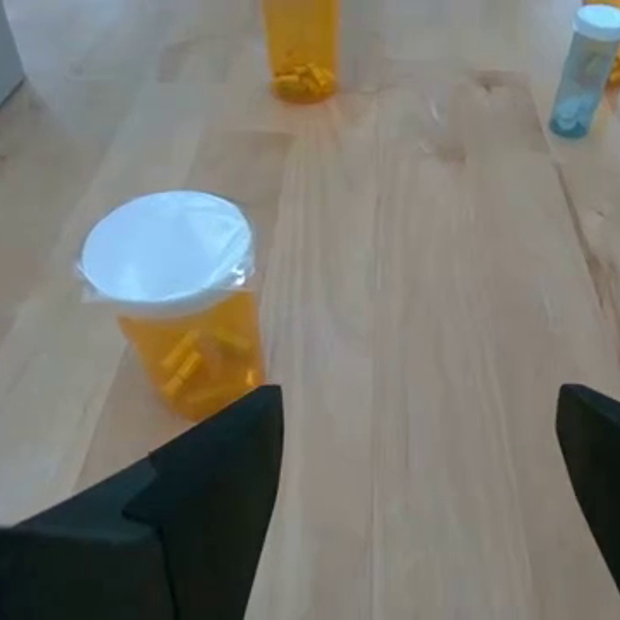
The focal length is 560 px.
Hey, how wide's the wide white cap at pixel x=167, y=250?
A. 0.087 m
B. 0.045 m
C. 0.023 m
B

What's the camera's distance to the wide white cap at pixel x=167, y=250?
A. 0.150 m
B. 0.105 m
A

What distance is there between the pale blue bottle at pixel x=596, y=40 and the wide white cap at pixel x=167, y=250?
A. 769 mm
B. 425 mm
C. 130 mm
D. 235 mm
D

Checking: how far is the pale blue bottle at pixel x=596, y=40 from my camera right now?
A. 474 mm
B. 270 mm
B

